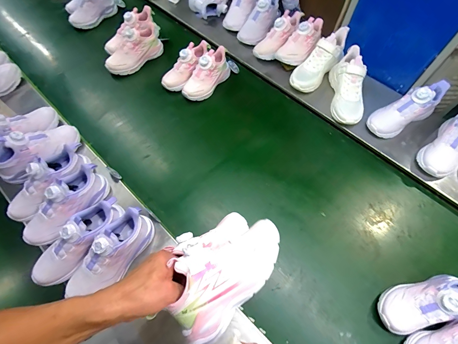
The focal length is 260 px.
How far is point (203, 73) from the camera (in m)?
0.79
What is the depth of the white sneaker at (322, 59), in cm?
79.9
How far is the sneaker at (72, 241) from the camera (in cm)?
56.0
